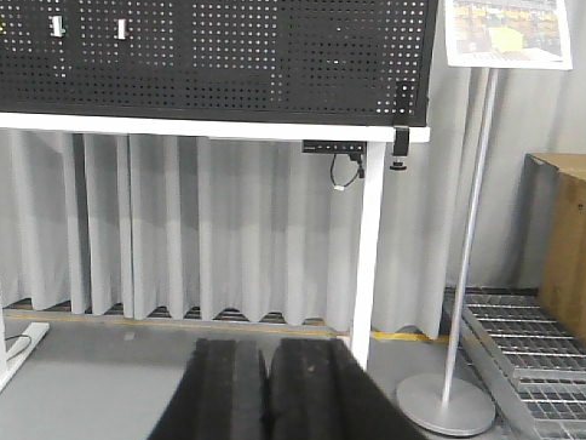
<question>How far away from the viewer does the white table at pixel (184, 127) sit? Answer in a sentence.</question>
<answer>The range from the camera to the white table at pixel (184, 127) is 1.2 metres.</answer>
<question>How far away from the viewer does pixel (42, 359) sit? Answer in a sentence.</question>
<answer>The range from the camera to pixel (42, 359) is 1.9 metres.</answer>
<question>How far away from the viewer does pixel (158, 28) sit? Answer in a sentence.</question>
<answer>The range from the camera to pixel (158, 28) is 1.2 metres.</answer>
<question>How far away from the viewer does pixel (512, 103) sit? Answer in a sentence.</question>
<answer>The range from the camera to pixel (512, 103) is 2.1 metres.</answer>
